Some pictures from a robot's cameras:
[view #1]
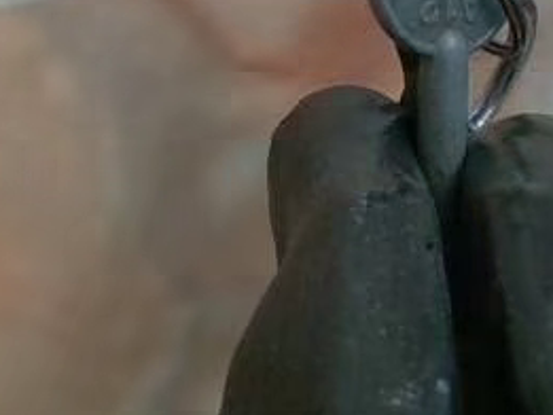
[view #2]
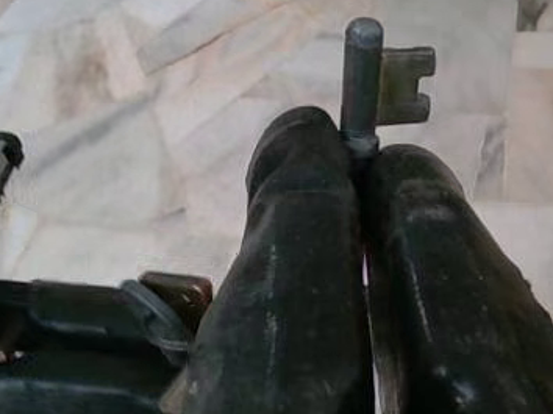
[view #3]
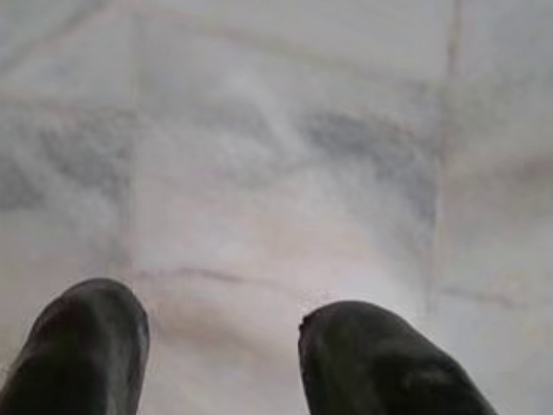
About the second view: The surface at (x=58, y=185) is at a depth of 127.6cm.
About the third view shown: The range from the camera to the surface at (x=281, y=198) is 66.4cm.
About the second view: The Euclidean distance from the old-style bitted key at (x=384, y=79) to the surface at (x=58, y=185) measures 125.8cm.
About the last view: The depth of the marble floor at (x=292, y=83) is 67.8cm.
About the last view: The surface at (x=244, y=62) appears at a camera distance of 67.3cm.
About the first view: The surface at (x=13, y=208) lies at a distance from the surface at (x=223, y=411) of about 6.6cm.
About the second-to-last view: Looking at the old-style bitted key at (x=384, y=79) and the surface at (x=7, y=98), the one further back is the surface at (x=7, y=98).
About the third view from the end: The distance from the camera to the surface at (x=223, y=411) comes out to 6.6cm.
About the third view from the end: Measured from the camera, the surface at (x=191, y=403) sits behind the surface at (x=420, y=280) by 9.5cm.
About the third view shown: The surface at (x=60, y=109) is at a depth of 64.5cm.
